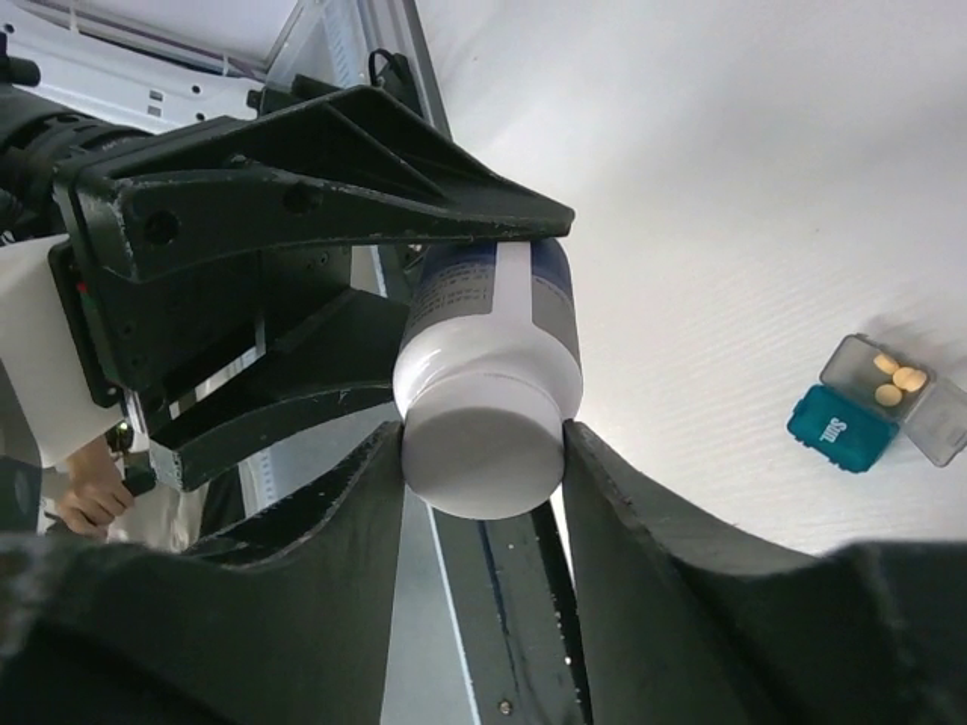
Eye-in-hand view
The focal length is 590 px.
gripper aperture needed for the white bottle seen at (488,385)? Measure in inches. 1.9in
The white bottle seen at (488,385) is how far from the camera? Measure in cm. 13.3cm
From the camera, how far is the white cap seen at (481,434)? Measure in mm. 134mm
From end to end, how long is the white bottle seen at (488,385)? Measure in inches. 3.0in
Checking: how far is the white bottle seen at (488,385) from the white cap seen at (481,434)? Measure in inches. 0.4in
